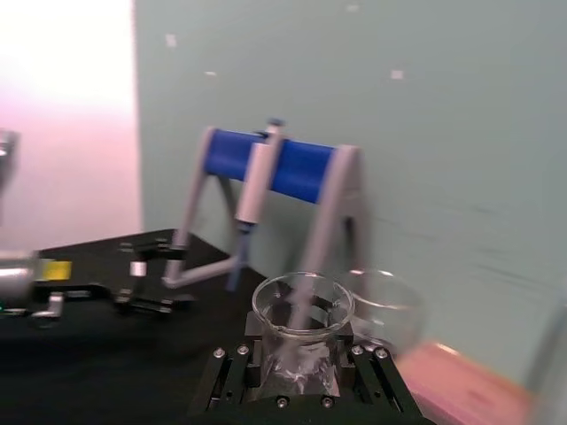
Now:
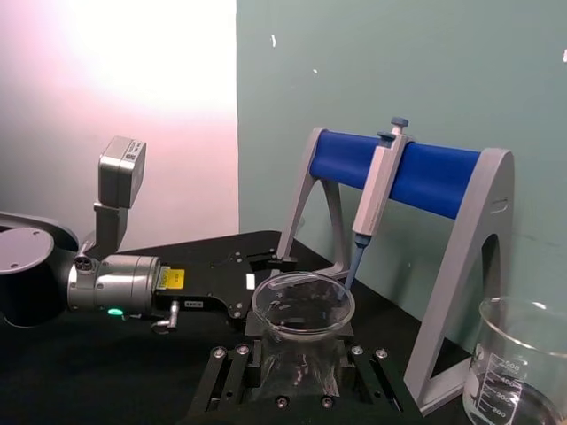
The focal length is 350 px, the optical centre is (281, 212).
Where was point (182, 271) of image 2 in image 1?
[68, 263]
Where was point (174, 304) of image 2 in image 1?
[56, 294]
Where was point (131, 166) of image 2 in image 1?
[1, 154]
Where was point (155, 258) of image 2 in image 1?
[37, 252]
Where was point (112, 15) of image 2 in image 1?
out of view
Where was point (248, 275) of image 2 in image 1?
[134, 263]
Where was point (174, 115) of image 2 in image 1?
[65, 111]
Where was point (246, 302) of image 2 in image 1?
[134, 288]
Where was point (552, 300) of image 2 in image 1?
[399, 269]
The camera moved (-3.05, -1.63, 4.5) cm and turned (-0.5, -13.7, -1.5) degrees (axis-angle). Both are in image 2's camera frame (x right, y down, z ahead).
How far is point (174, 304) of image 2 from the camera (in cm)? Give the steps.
In image 1: (56, 294)
Lens distortion: small
With the camera's turn undone = (56, 294) rotated by (0.5, 13.7, 1.5) degrees = (159, 278)
Parallax in y = 278 − 304 = -26 px
Pixels from centre = 278 − 212 = 66 px
Depth = (focal length × move down − pixels from centre × move ahead) ÷ parallax = (350 × (-1.63) − 66 × 4.5) ÷ (-26) = (-570.5 − 297) ÷ (-26) = -867.5 ÷ (-26) = 33.4 cm
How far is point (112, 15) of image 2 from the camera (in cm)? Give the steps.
In image 1: out of view, so can't triangulate
Depth ≈ 84.2 cm
